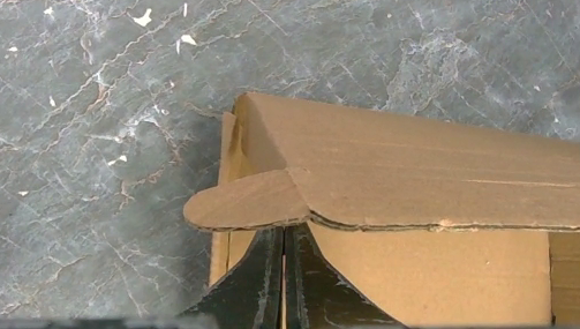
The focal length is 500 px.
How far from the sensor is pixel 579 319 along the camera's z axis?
0.28m

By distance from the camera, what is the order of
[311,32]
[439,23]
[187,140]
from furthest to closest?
[439,23] → [311,32] → [187,140]

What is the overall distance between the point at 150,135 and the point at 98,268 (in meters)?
0.07

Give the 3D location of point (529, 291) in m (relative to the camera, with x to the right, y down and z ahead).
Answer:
(0.139, 0.073, 0.286)

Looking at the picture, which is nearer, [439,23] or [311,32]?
[311,32]

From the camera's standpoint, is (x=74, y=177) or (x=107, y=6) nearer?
(x=74, y=177)

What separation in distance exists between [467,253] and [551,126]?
10.9cm

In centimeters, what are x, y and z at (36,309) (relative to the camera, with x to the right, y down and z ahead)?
(-11.4, 6.5, 22.3)

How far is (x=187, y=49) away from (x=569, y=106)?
246 mm

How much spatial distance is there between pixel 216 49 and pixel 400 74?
10.9 cm

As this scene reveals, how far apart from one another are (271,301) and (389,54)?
23.6 cm

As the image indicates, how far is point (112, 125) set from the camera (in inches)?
9.73

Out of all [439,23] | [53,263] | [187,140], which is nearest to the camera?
[53,263]

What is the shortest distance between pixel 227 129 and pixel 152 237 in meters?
0.06

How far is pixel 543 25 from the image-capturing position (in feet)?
1.09

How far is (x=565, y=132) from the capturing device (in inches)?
12.58

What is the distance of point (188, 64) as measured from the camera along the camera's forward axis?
0.26 m

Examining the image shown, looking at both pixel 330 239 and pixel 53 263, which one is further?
pixel 330 239

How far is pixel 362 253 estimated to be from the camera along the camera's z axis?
260 millimetres

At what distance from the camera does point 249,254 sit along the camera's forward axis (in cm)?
11.0

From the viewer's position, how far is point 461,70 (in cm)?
30.8

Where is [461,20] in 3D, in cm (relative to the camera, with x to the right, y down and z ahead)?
(10.9, -9.2, 31.6)

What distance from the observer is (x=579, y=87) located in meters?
0.33
